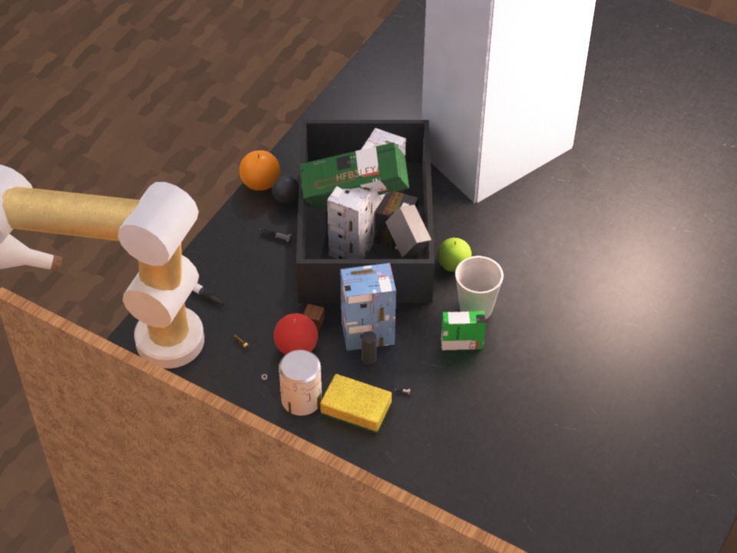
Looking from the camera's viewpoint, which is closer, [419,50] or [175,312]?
[175,312]

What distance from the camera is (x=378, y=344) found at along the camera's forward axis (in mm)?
2773

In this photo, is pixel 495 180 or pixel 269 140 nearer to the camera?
pixel 495 180

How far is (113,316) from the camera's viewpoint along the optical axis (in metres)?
4.00

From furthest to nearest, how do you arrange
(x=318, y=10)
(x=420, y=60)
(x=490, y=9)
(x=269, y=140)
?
(x=318, y=10)
(x=269, y=140)
(x=420, y=60)
(x=490, y=9)

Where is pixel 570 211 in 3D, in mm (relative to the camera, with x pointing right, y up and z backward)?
(413, 132, -2995)

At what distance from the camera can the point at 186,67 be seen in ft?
15.15

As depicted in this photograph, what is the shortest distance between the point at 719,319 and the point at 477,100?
0.63 m

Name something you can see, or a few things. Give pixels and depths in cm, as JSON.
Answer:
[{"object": "cube", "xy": [315, 315], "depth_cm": 278.5}, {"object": "box", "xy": [368, 304], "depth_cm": 267.3}]

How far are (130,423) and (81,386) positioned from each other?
103mm

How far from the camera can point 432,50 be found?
2.85m

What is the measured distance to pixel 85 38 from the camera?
4.70 metres

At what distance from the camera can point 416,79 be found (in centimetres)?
324.1

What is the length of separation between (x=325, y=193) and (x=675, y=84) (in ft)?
2.97

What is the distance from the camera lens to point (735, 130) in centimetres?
314.3

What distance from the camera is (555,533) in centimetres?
252.8

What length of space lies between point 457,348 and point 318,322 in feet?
0.88

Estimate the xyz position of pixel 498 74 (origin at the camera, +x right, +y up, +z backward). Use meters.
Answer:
(0.244, 0.378, -2.756)
